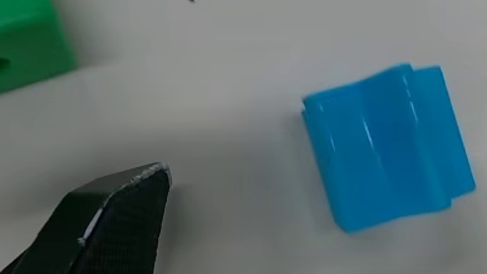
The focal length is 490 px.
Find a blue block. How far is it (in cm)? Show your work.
Location: (387, 147)
Endpoints: (319, 168), (459, 126)
Size in the image = sqrt((459 - 319)^2 + (168 - 126)^2) = 146 px
Actual size ≈ 3.2 cm
Depth = focal length * actual size / size in the image = 490 * 3.2 / 146 = 10.7 cm
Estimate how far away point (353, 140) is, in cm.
10.3
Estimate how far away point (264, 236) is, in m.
0.111
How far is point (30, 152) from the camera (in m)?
0.101
